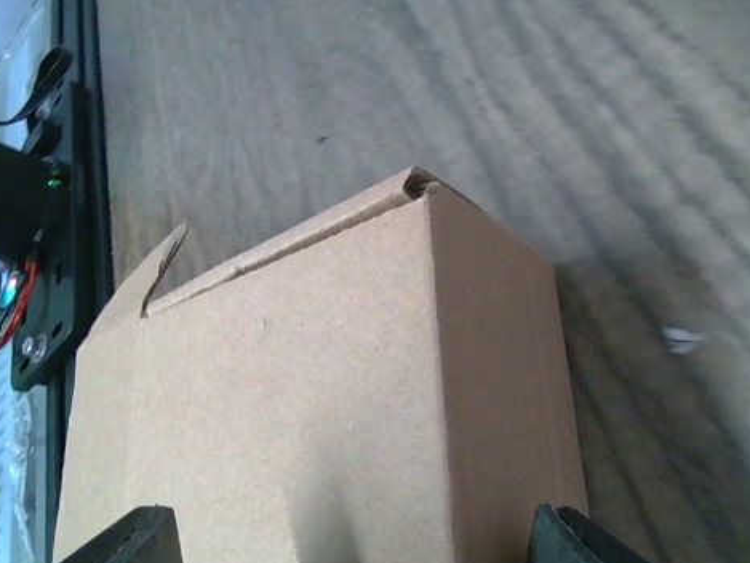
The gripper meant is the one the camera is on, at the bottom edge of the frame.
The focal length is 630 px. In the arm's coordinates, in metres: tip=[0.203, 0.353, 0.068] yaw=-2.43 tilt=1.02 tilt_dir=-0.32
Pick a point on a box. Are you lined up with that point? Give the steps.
Box: at (333, 447)
Spot straight below the gripper: (362, 544)
Offset right in the picture ≈ -0.006 m
Offset up in the picture ≈ 0.016 m
Picture right, in the arm's axes = (cos(yaw), sin(yaw)) = (cos(-2.43), sin(-2.43)) = (-0.757, -0.653)
Picture up, in the arm's axes = (-sin(yaw), cos(yaw)) = (0.653, -0.757)
Move = offset right × picture right + offset up × picture up = -0.006 × (-0.757, -0.653) + 0.016 × (0.653, -0.757) = (0.015, -0.008) m
New position = tip + move = (0.203, 0.353) + (0.015, -0.008) = (0.218, 0.345) m
Distance to move = √(0.015² + (-0.008)²) = 0.017 m
Lined up (within 0.02 m)? 0.017 < 0.02, so yes
